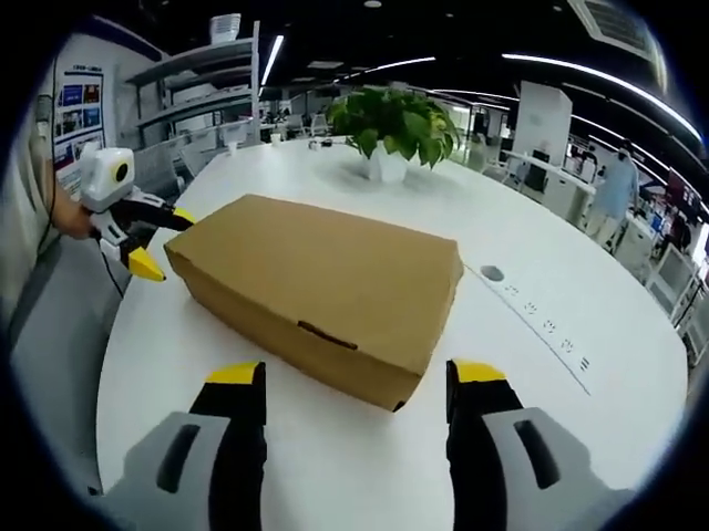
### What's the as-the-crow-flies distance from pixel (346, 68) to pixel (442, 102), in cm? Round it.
283 cm

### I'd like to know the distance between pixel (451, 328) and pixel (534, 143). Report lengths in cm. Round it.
562 cm

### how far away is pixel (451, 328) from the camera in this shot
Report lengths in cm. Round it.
24 cm

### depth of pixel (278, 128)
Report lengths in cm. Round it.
469 cm

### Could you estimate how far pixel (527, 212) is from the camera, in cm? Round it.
55 cm

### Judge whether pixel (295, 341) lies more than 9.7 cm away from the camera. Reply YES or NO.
YES

